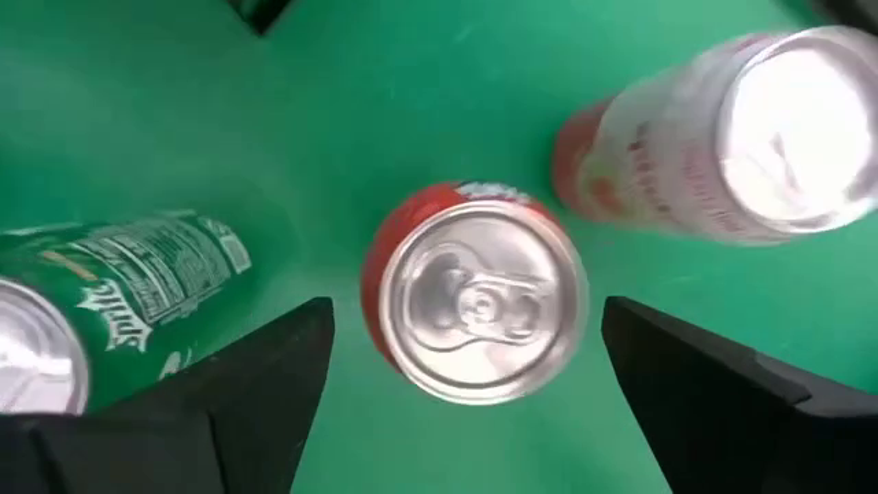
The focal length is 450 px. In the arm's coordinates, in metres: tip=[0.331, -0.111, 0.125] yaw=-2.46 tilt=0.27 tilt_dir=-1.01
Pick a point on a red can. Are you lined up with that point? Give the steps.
Red can: at (473, 292)
Spot straight below the gripper: (477, 313)
Error right in the picture ≈ -0.002 m
Error up in the picture ≈ 0.005 m
Picture right, in the arm's axes = (cos(yaw), sin(yaw)) = (cos(-2.46), sin(-2.46)) = (-0.777, -0.630)
Picture up, in the arm's axes = (-sin(yaw), cos(yaw)) = (0.630, -0.777)
Move = error right × picture right + error up × picture up = -0.002 × (-0.777, -0.630) + 0.005 × (0.630, -0.777) = (0.005, -0.003) m
Target = tip + move = (0.331, -0.111) + (0.005, -0.003) = (0.336, -0.114) m
Distance to move = √(0.005² + (-0.003)²) = 0.006 m
Lined up (within 0.02 m)? 0.006 < 0.02, so yes
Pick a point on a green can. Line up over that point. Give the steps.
Green can: at (115, 288)
Spot straight below the gripper: (477, 313)
Error right in the picture ≈ -0.097 m
Error up in the picture ≈ 0.006 m
Picture right, in the arm's axes = (cos(yaw), sin(yaw)) = (cos(-2.46), sin(-2.46)) = (-0.777, -0.630)
Picture up, in the arm's axes = (-sin(yaw), cos(yaw)) = (0.630, -0.777)
Move = error right × picture right + error up × picture up = -0.097 × (-0.777, -0.630) + 0.006 × (0.630, -0.777) = (0.079, 0.056) m
Target = tip + move = (0.331, -0.111) + (0.079, 0.056) = (0.410, -0.055) m
Distance to move = √(0.079² + 0.056²) = 0.097 m
Lined up before the move (within 0.02 m)? 0.097 ≥ 0.02, so no
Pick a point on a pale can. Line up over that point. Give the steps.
Pale can: at (727, 144)
Spot straight below the gripper: (477, 313)
Error right in the picture ≈ 0.067 m
Error up in the picture ≈ 0.045 m
Picture right, in the arm's axes = (cos(yaw), sin(yaw)) = (cos(-2.46), sin(-2.46)) = (-0.777, -0.630)
Picture up, in the arm's axes = (-sin(yaw), cos(yaw)) = (0.630, -0.777)
Move = error right × picture right + error up × picture up = 0.067 × (-0.777, -0.630) + 0.045 × (0.630, -0.777) = (-0.024, -0.077) m
Target = tip + move = (0.331, -0.111) + (-0.024, -0.077) = (0.307, -0.188) m
Distance to move = √((-0.024)² + (-0.077)²) = 0.081 m
Lined up before the move (within 0.02 m)? 0.081 ≥ 0.02, so no
